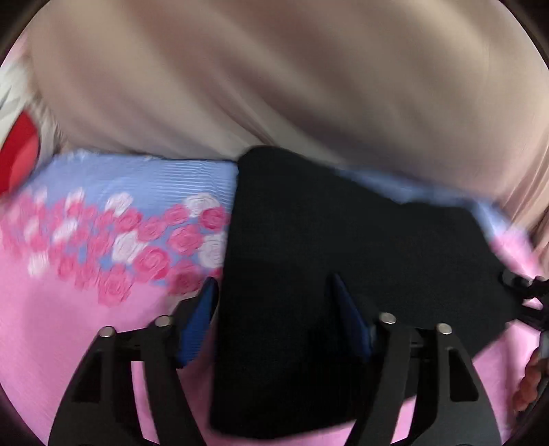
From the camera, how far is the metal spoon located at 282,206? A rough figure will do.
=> This image doesn't seem to have a metal spoon in it.
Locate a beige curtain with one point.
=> 275,75
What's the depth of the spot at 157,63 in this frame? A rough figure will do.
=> 151 mm
